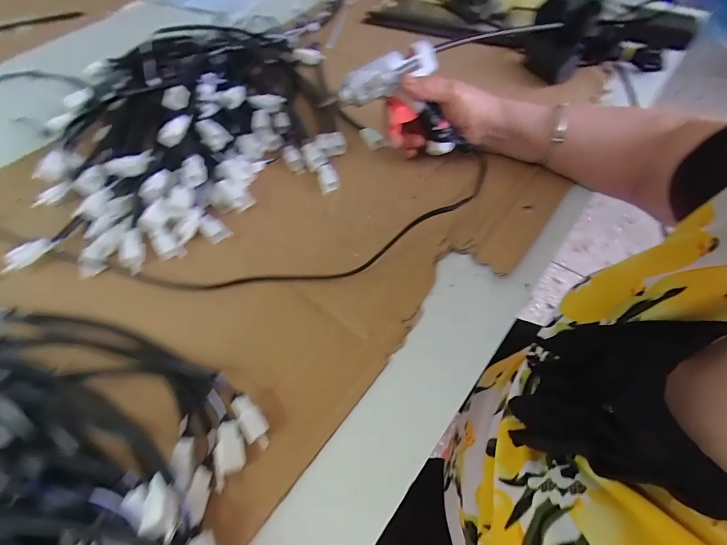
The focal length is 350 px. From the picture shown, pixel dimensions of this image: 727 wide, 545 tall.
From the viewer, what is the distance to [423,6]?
2.084 ft

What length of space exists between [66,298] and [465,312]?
35.8 centimetres

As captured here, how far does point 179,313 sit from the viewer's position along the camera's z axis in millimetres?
297

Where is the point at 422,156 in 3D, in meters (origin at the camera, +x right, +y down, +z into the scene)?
(0.066, -0.131, 0.388)

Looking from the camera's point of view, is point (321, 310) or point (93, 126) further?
point (93, 126)

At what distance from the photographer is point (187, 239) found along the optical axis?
1.121 feet

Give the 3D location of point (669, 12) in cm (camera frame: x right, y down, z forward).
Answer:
(45.8, -38.9, 51.6)

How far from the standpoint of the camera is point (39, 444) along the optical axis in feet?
0.792

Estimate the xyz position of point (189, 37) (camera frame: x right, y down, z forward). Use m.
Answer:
(-0.262, -0.354, 0.521)

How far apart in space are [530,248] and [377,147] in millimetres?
206

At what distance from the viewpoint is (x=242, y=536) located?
0.221 meters

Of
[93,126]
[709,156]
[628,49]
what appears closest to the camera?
[709,156]

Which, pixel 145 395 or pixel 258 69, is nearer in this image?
pixel 145 395

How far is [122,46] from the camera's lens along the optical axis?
0.811 meters

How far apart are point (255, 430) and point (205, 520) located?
0.200ft

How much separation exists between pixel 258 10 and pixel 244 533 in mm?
892

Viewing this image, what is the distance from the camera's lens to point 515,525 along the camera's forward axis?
173mm

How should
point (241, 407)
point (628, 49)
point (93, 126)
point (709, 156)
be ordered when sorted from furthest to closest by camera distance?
point (628, 49) > point (93, 126) > point (709, 156) > point (241, 407)

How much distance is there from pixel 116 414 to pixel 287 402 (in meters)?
0.123

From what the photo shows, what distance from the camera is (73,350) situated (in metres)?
0.285

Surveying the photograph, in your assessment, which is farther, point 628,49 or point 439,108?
point 628,49

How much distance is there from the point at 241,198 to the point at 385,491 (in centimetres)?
28.8

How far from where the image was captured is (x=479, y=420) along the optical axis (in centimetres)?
31.2
